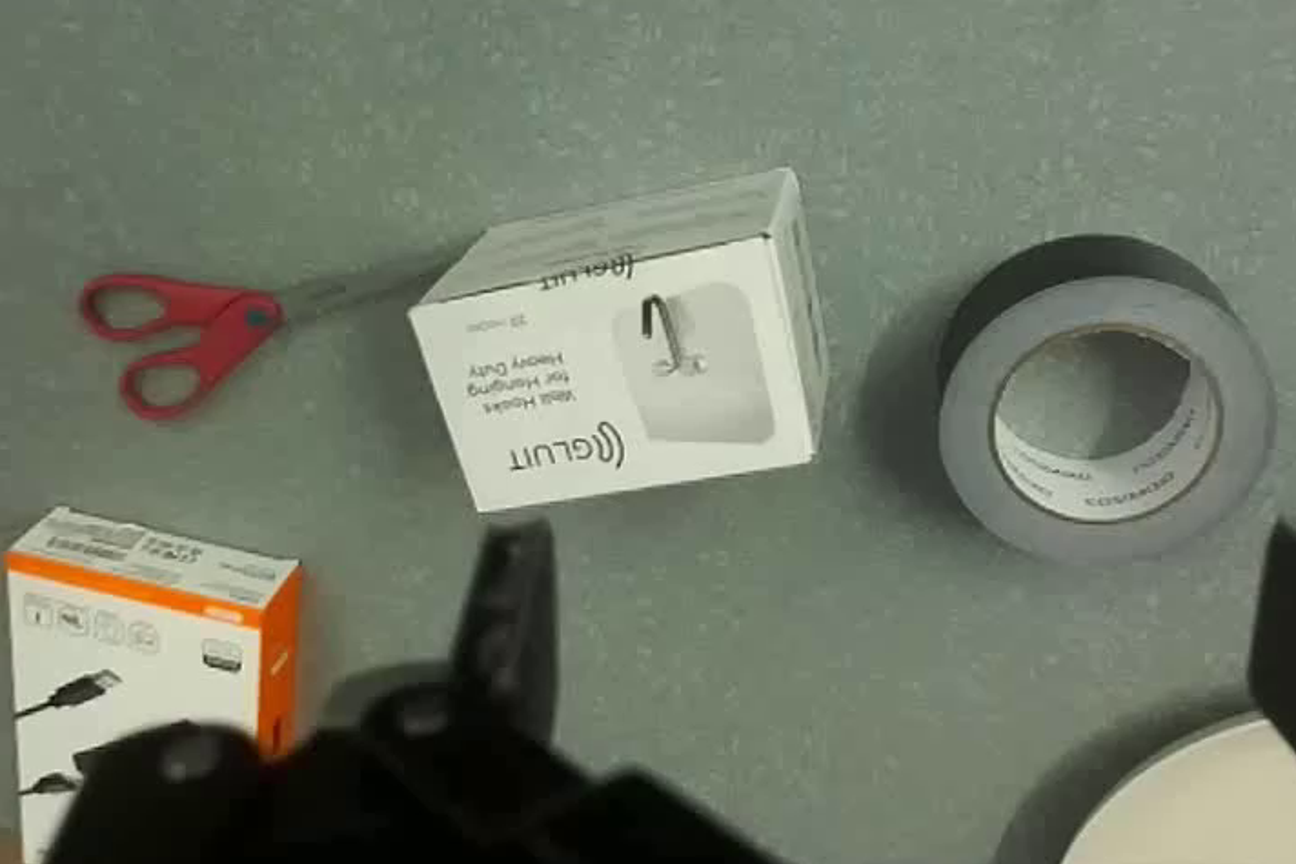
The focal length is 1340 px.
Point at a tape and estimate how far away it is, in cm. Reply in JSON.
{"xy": [1078, 508], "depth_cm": 51.1}
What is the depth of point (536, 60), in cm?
53.1
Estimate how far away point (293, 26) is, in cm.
54.5
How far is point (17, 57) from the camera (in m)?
0.574
